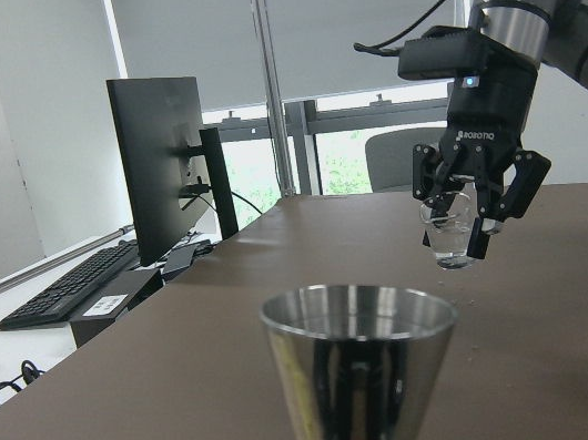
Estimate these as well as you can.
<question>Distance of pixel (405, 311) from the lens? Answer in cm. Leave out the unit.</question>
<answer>13.5</answer>
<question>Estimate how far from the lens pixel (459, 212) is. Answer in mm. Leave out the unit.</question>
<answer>486</answer>
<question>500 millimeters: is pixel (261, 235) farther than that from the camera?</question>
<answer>yes</answer>
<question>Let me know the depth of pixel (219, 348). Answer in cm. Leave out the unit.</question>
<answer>64.7</answer>
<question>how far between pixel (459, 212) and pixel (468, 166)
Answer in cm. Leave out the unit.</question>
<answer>4.4</answer>
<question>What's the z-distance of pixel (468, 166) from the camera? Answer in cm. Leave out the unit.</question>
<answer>48.4</answer>
